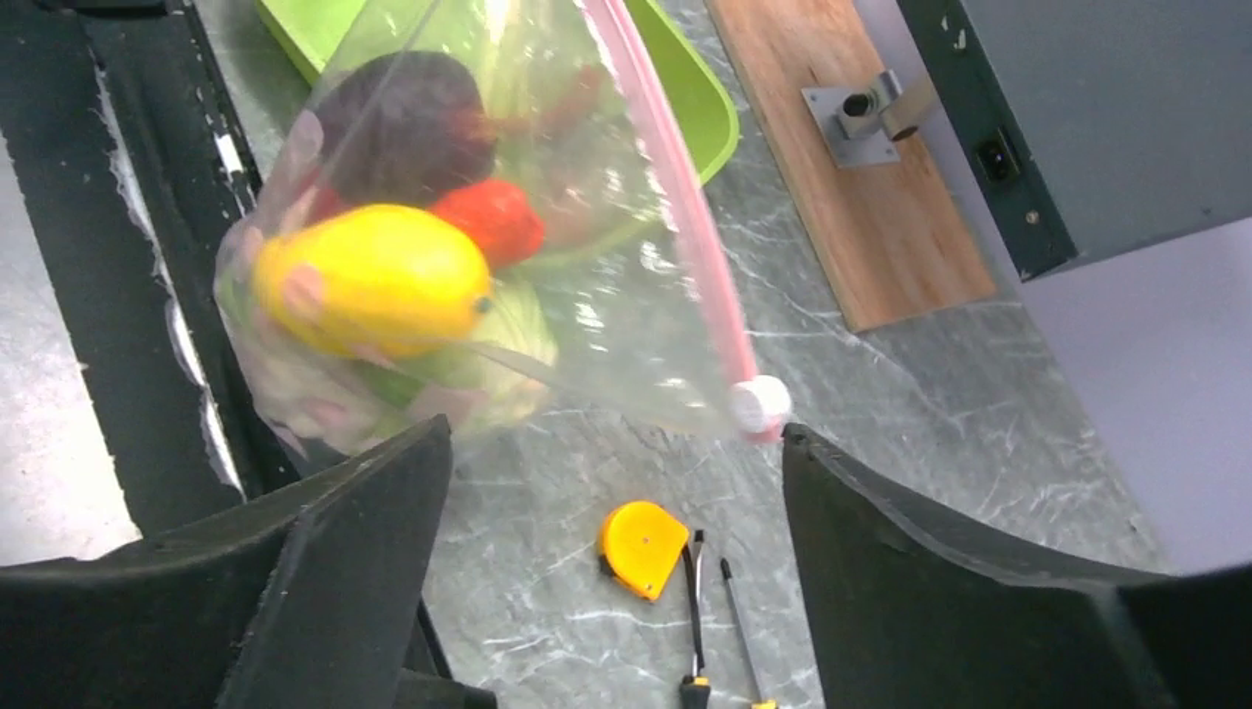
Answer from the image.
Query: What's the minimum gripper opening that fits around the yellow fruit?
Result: Roughly 6.2 cm
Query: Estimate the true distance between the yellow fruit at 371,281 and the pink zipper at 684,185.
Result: Roughly 12.4 cm
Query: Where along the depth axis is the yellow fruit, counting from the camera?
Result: Roughly 24.5 cm
